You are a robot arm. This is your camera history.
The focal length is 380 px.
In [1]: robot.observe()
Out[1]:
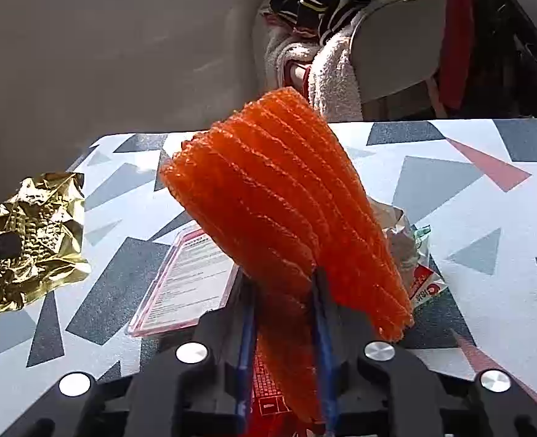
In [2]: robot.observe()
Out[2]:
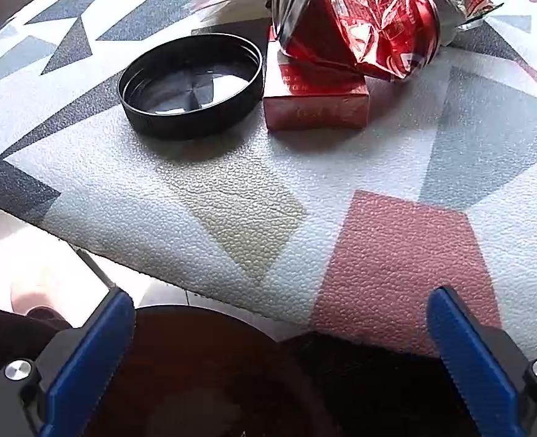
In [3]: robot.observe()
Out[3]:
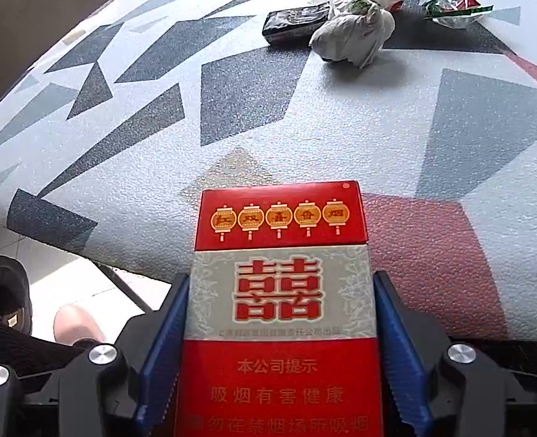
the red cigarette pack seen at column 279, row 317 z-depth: 10.4 cm
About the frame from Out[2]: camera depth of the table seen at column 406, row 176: 17.8 cm
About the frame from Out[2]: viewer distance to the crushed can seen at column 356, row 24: 19.6 cm
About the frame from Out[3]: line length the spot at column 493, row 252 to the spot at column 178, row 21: 45.0 cm
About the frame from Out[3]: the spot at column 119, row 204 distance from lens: 23.4 cm
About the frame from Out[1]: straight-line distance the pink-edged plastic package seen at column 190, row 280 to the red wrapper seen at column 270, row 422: 16.0 cm
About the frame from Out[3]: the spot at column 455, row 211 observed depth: 17.3 cm
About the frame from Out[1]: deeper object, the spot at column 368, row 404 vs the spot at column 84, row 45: The spot at column 84, row 45
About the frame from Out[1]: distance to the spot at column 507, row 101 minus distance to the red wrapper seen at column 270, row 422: 77.1 cm
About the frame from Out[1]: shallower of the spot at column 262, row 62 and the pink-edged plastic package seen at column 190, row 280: The pink-edged plastic package seen at column 190, row 280
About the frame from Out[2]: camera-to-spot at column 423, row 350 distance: 13.8 cm
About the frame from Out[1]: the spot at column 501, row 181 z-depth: 36.2 cm
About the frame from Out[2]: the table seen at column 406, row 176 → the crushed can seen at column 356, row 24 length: 9.5 cm
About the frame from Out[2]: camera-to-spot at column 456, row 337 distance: 9.5 cm
